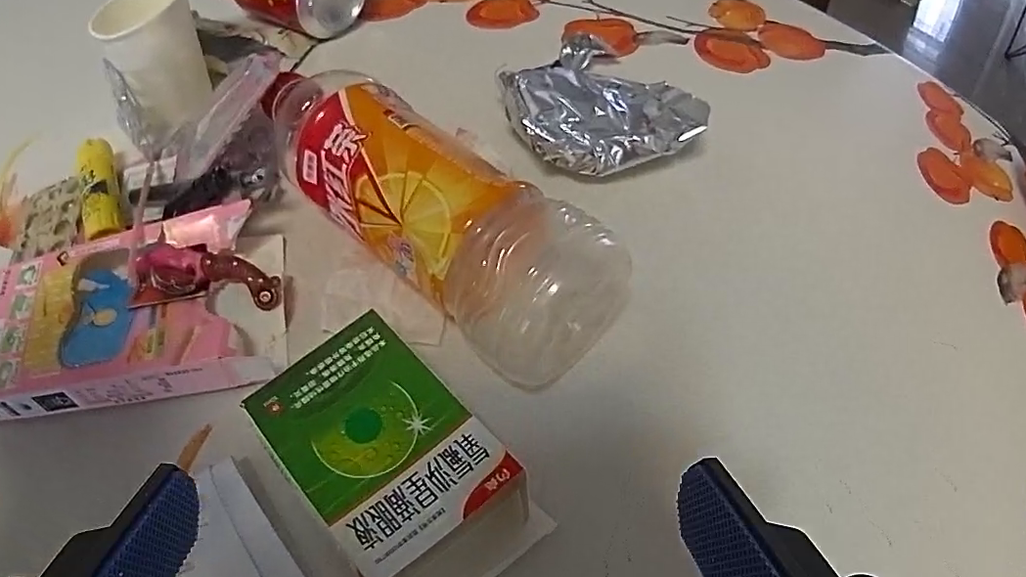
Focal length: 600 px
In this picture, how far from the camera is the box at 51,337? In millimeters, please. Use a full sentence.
The box at 51,337 lies at roughly 241 mm from the camera.
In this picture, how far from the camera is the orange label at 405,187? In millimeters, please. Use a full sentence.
The orange label at 405,187 lies at roughly 230 mm from the camera.
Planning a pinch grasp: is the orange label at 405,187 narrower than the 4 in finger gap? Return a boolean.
True
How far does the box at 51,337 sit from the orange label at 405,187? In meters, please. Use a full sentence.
Taking depth into account, the orange label at 405,187 and the box at 51,337 are 0.181 m apart.
